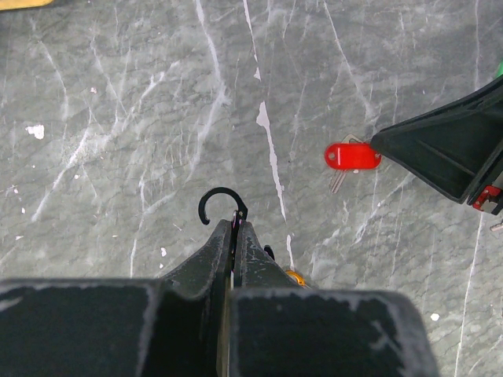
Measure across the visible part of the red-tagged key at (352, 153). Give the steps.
Actual size ≈ 2.2 cm
Edges: (352, 143), (352, 169)
Apparent size = 169 - 143 = 26 px
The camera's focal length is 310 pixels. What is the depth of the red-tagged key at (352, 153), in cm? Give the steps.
Distance from the camera = focal length · actual size / apparent size = 310 · 2.2 / 26 = 26.2 cm
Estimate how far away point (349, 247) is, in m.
0.261
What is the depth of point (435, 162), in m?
0.222
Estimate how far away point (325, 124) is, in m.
0.263
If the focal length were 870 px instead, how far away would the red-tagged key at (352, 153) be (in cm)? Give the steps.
Distance from the camera = focal length · actual size / apparent size = 870 · 2.2 / 26 = 73.6 cm
